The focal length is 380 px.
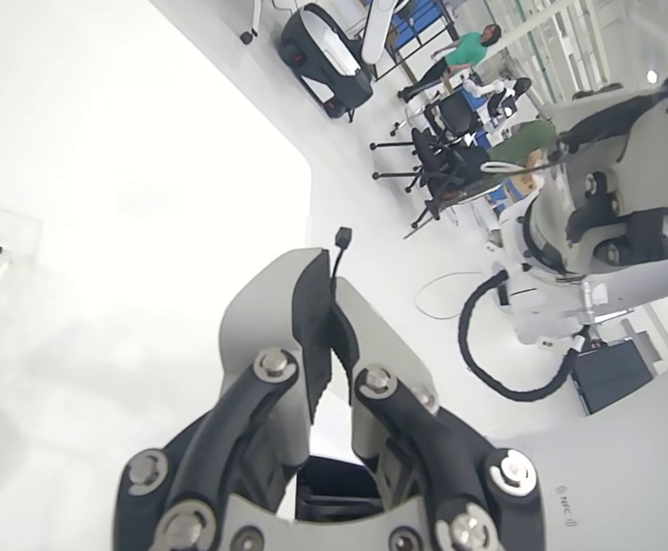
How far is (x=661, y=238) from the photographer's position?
150 mm

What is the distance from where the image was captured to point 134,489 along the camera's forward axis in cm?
6.6

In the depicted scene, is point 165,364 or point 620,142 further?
point 165,364

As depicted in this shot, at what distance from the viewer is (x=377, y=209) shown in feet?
8.926

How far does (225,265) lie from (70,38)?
0.267 m

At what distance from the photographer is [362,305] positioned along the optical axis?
4.51 inches

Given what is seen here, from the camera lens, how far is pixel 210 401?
0.320m

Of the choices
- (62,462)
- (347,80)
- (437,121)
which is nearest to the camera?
(62,462)

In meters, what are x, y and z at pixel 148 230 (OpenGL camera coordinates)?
(-0.169, 0.042, -0.340)

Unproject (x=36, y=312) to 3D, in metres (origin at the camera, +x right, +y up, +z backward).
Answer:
(-0.198, -0.025, -0.240)

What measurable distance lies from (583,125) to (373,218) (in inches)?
99.36

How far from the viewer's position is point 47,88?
12.21 inches

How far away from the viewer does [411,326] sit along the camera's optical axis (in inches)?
96.66

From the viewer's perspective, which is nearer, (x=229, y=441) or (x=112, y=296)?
(x=229, y=441)

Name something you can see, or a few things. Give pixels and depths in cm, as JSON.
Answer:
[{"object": "table", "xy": [10, 98], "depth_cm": 28.0}]

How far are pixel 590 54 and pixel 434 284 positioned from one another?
4.507 metres

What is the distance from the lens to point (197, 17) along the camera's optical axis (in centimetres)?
182.3

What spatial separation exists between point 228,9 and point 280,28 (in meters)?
0.552
